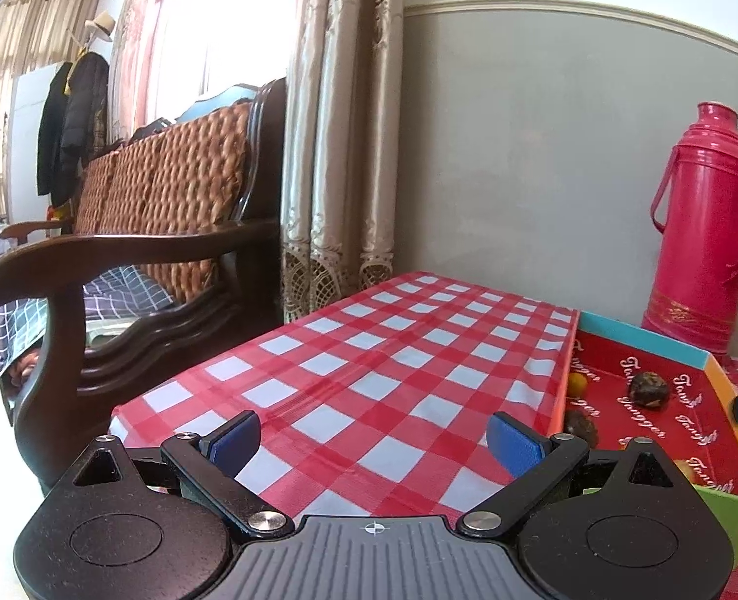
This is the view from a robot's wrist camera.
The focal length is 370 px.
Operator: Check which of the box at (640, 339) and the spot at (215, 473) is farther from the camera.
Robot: the box at (640, 339)
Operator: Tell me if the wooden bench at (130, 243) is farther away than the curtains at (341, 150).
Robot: no
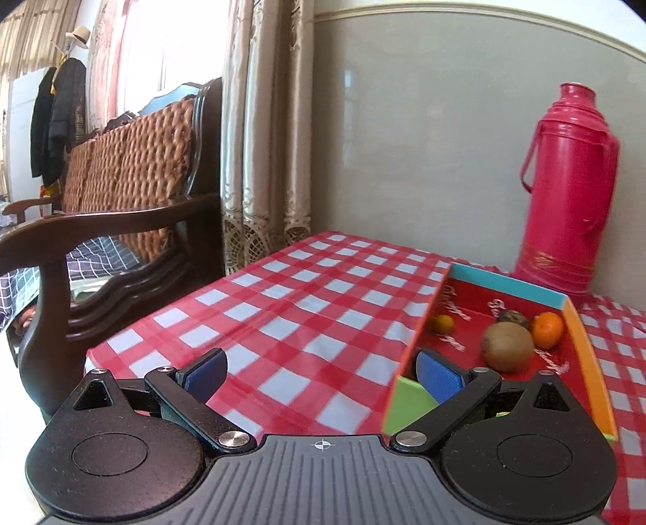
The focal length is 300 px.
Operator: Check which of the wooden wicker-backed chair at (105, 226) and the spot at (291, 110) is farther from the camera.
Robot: the spot at (291, 110)
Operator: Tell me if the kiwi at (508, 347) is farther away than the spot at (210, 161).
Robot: no
